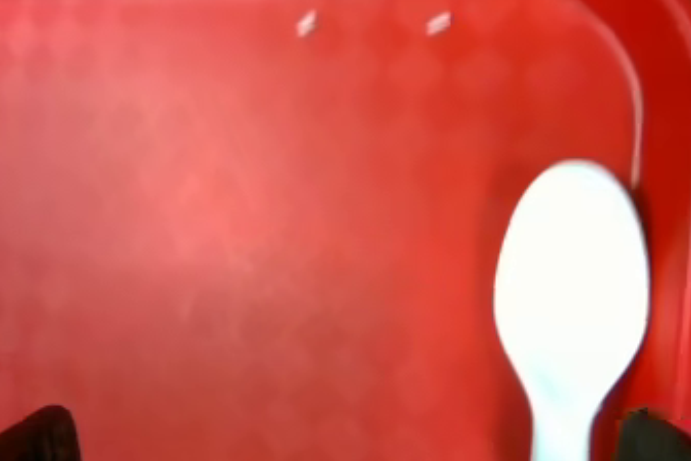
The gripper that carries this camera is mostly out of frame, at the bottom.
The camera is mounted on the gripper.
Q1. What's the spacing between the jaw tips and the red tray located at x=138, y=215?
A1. around 12.5 cm

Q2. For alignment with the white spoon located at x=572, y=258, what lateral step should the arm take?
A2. right 5.2 cm

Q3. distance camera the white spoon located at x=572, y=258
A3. around 15.2 cm

